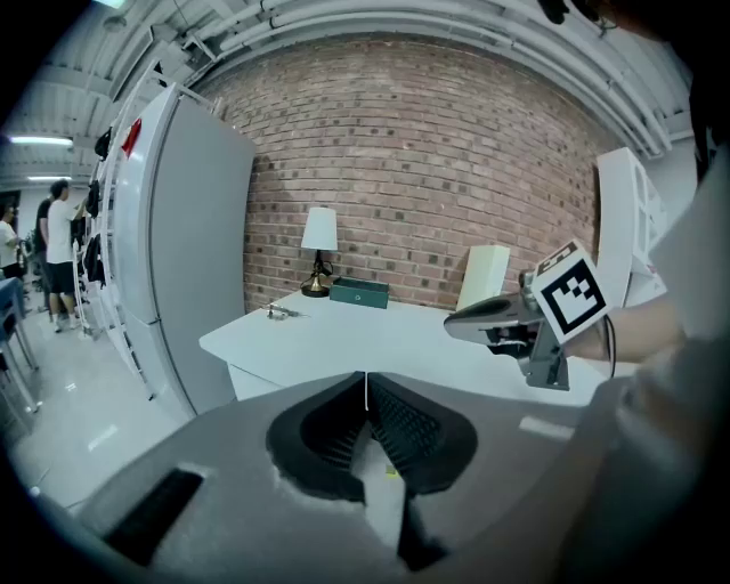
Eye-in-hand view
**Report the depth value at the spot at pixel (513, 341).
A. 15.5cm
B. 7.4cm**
A.

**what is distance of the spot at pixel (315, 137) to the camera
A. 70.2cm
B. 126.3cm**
A.

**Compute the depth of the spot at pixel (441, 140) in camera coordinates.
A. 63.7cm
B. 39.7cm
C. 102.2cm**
A.

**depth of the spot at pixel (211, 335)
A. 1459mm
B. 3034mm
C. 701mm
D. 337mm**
D.

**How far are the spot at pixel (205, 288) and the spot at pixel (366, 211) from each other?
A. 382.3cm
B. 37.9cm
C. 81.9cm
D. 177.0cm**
C.

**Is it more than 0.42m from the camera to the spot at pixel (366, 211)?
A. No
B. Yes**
B.

